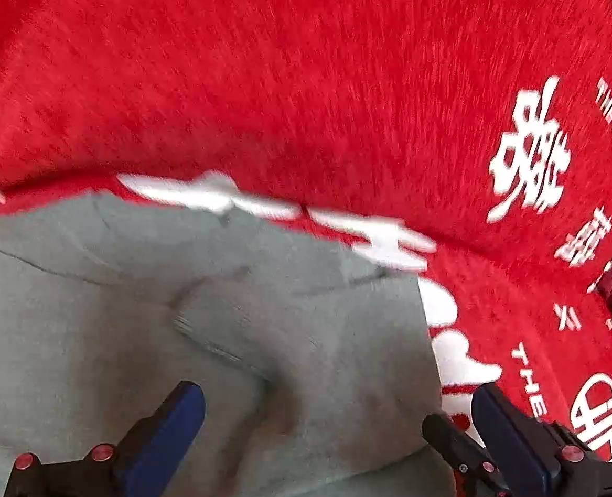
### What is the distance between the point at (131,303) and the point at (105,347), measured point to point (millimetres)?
~37 millimetres

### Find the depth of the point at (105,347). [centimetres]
~16.6 centimetres

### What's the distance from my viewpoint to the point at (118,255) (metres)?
~0.218 metres

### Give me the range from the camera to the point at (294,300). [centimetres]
~24.4 centimetres

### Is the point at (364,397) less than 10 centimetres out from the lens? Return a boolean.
false

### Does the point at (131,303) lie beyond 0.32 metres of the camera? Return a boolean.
false

